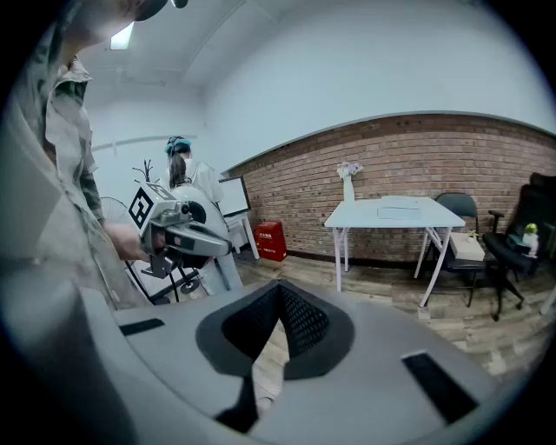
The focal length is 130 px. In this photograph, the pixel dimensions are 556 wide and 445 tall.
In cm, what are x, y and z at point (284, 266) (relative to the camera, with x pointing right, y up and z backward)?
(7.0, -66.3, -172.9)

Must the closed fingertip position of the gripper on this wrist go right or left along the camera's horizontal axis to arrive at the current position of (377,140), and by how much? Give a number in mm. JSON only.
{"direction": "right", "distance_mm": 862}

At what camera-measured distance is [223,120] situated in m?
1.66

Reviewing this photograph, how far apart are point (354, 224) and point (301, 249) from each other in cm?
116.1

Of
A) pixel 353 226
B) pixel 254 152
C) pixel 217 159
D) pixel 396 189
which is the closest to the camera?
pixel 353 226

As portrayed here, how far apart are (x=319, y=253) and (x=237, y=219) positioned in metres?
1.14

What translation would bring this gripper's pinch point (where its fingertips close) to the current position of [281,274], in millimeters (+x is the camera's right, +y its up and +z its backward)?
(29, -669, -1498)

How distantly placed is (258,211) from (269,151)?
0.91 m

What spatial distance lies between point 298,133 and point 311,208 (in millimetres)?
814

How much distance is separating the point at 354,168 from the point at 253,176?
136.8 centimetres

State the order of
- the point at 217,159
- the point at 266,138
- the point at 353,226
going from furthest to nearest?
the point at 217,159 > the point at 266,138 > the point at 353,226

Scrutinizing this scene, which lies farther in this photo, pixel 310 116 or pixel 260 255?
pixel 260 255

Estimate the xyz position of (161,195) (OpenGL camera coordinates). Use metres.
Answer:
(-0.220, 0.042, -0.194)

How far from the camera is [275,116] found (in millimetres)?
1215

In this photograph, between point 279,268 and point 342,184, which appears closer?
point 342,184

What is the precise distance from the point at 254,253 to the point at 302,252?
764 mm

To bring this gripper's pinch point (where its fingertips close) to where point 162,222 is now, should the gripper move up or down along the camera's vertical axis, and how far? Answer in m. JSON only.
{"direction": "up", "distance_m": 0.046}

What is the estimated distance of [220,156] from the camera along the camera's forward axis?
196.3 cm

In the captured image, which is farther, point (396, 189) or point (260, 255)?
point (260, 255)

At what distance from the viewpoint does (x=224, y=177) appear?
7.290 feet

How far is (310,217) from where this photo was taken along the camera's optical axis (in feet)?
5.07

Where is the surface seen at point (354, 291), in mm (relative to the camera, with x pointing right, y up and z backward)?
(741, -725, -1089)

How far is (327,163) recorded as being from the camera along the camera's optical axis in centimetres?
123.6

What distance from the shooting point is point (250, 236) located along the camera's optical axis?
6.363ft

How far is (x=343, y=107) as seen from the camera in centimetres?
84.4

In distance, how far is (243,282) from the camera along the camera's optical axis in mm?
1592

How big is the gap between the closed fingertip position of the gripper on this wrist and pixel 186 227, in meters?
0.20
